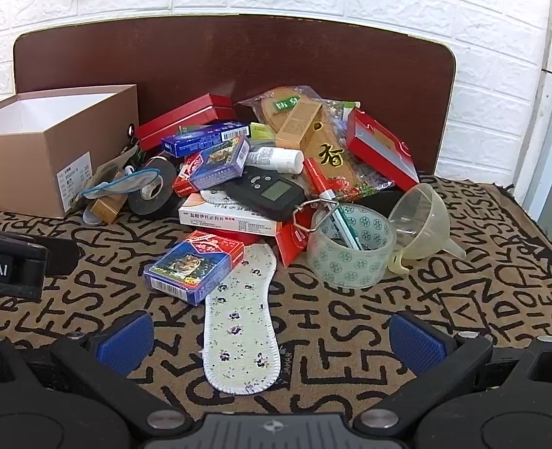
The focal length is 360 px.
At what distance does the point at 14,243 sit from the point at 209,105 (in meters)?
0.430

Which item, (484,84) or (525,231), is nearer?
(525,231)

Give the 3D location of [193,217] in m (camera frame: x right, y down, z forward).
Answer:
(-0.089, -0.008, 0.388)

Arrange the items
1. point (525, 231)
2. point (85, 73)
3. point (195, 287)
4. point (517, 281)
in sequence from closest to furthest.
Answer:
point (195, 287)
point (517, 281)
point (525, 231)
point (85, 73)

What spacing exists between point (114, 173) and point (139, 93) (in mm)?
293

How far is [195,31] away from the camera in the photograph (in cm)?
53.0

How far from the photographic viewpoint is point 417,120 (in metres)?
0.562

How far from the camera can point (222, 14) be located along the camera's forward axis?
51.5 centimetres

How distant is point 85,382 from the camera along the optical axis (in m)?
0.065

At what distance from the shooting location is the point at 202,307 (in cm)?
31.5

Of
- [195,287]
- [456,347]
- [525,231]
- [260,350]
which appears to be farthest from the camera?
[525,231]

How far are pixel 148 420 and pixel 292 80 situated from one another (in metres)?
0.570

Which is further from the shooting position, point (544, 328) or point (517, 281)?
point (517, 281)

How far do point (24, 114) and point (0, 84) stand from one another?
5.55 inches

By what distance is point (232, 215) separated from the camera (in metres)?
0.380

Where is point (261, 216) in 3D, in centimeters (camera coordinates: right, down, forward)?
(-1.5, -0.8, 38.0)

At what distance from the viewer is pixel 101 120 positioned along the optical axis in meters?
0.471

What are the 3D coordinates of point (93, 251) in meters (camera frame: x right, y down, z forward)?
(-0.203, 0.029, 0.368)

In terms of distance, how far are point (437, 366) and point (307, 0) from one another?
0.596 meters

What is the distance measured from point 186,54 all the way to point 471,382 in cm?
60.9

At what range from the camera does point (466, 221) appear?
0.461m

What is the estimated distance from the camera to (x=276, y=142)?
0.418 metres

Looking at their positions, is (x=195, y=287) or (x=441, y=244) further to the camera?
(x=441, y=244)
